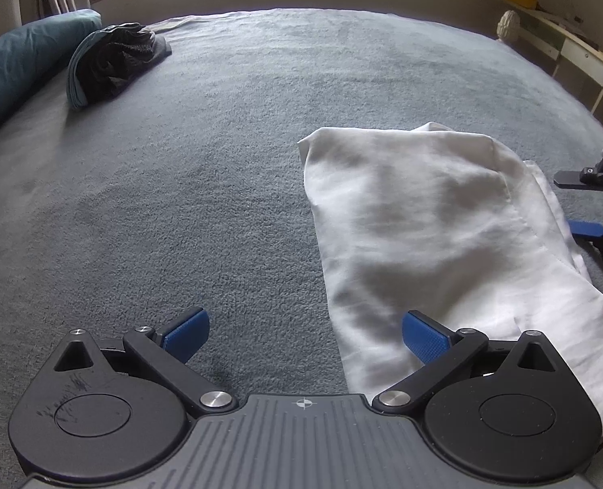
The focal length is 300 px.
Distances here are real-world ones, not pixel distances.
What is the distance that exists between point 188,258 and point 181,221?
0.033m

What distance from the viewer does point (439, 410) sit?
0.174 ft

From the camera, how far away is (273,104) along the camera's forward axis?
0.301 meters

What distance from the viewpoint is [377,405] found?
6.0cm

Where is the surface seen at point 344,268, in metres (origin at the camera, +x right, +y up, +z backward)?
(0.023, -0.013, -0.159)

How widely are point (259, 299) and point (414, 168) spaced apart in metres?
0.134

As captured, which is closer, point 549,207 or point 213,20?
point 549,207

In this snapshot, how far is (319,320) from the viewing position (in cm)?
16.6

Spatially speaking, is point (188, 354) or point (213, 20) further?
point (213, 20)

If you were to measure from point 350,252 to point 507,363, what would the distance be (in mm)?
104

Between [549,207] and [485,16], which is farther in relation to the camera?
[485,16]

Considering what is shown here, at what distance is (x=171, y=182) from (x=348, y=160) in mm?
140

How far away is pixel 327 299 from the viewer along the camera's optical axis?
0.174m

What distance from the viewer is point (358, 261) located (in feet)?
0.518

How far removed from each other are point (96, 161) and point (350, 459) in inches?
12.78

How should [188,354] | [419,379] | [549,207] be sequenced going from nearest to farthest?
[419,379], [188,354], [549,207]

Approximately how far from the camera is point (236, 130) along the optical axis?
10.51 inches

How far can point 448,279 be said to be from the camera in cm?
15.6

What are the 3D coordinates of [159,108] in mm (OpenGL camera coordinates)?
(-170, 161, -304)

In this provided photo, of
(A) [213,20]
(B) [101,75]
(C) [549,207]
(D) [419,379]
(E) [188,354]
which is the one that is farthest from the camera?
(A) [213,20]

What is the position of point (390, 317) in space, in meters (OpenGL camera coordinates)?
(0.044, -0.037, -0.144)

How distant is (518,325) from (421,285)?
0.227 ft

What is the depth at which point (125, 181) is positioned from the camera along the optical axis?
8.97 inches
